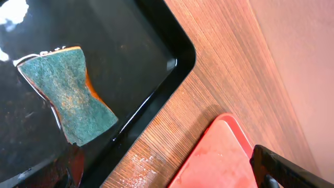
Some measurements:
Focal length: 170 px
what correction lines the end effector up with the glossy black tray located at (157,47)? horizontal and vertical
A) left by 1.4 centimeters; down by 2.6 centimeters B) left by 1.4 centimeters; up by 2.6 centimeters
B
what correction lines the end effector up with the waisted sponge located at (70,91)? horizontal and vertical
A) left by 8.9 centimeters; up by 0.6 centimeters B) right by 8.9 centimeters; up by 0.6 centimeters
A
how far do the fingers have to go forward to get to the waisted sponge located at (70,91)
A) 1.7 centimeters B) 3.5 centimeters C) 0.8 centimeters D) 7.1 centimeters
D
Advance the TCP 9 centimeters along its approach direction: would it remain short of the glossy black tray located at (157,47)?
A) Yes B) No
A
